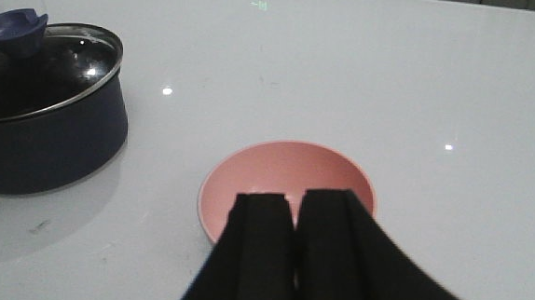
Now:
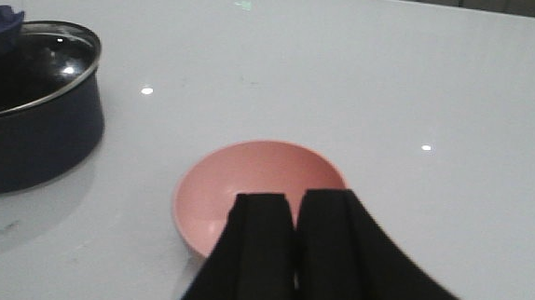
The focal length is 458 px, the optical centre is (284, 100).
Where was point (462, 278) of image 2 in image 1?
[489, 279]
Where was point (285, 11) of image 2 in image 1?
[303, 11]
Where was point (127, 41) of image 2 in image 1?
[147, 43]
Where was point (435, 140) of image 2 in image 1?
[457, 139]
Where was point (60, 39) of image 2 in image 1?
[82, 41]
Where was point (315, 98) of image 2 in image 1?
[335, 98]
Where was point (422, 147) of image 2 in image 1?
[445, 147]
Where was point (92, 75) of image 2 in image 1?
[115, 76]
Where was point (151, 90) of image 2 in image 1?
[171, 91]
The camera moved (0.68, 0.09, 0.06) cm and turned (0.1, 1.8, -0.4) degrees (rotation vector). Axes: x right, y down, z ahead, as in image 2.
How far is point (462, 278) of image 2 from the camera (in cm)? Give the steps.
Match in image 1: (489, 279)
Lens distortion: small
Corrected for the turn = (489, 279) rotated by (-0.1, -1.8, 0.4) degrees = (471, 279)
Shift in x = 471 − 462 = 9 px, too small to triangulate
Estimated depth ≈ 36.3 cm
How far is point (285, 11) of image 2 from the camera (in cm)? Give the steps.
Match in image 1: (303, 11)
Lens distortion: small
Corrected for the turn = (303, 11) rotated by (-0.1, -1.8, 0.4) degrees = (289, 12)
Shift in x = 289 − 285 = 4 px, too small to triangulate
Estimated depth ≈ 82.2 cm
